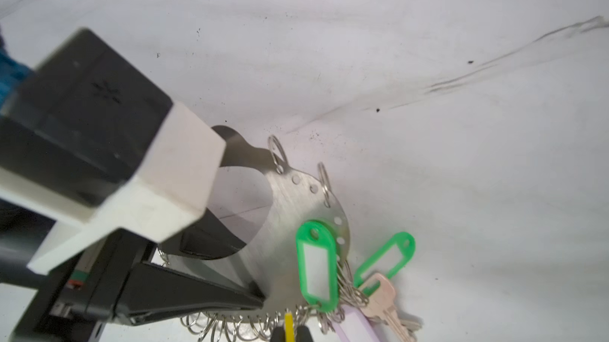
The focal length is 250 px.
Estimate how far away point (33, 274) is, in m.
0.12
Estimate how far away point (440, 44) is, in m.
0.17
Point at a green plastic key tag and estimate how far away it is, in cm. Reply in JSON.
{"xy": [314, 236], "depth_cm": 12.3}
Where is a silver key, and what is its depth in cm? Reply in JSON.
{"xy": [381, 307], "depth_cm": 16.8}
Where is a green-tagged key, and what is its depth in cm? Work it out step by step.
Pixel: (392, 257)
Opposite edges: (375, 252), (394, 273)
Span in the image = sqrt((394 - 375)^2 + (273 - 252)^2) = 28 px
Actual span: about 1.8 cm
Depth = focal length * actual span / span in the image = 250 * 1.8 / 28 = 16.1 cm
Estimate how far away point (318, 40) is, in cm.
20.2
